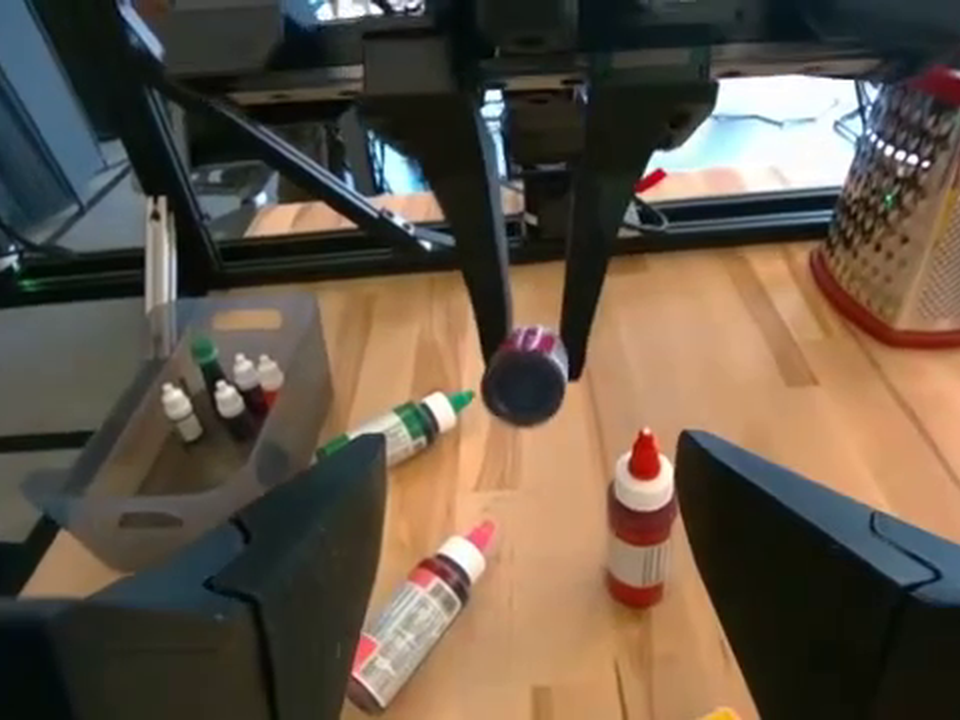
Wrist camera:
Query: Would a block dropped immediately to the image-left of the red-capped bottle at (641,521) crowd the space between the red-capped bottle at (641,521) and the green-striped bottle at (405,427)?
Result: yes
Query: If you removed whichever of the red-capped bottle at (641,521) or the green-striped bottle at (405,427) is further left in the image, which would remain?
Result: the red-capped bottle
